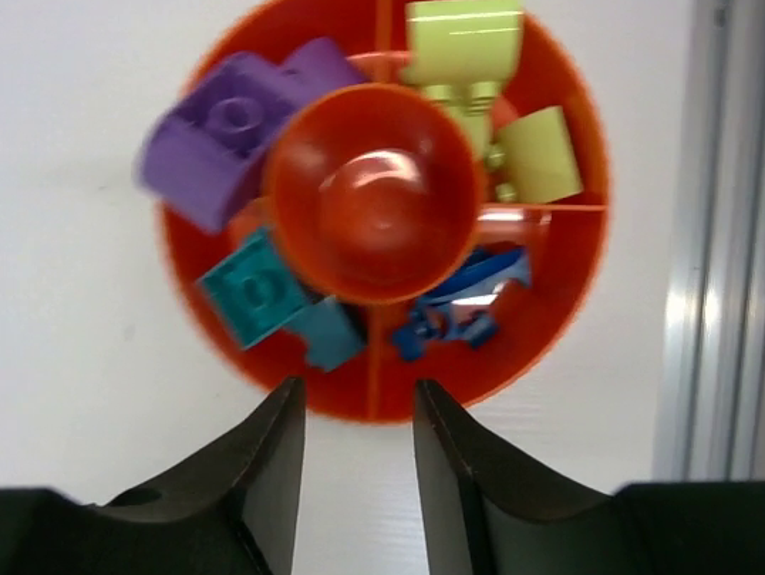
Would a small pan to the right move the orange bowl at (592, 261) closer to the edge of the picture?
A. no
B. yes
A
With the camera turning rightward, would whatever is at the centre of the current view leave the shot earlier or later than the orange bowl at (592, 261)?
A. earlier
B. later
A
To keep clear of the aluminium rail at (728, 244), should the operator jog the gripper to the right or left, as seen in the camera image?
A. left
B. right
A
